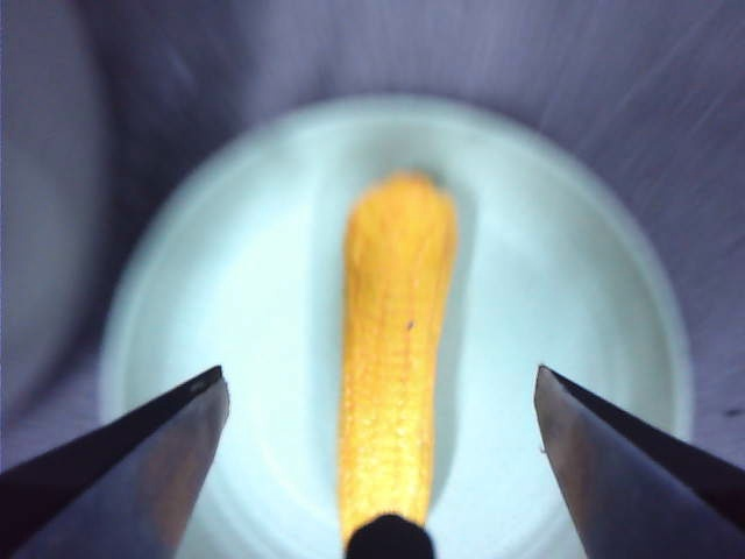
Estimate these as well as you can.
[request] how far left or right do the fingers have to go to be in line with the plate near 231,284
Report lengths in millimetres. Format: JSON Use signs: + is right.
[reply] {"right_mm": -59}
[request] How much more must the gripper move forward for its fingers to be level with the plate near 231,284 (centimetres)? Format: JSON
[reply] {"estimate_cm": 7.5}
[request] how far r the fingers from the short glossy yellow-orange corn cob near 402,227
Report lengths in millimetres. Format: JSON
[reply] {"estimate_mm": 56}
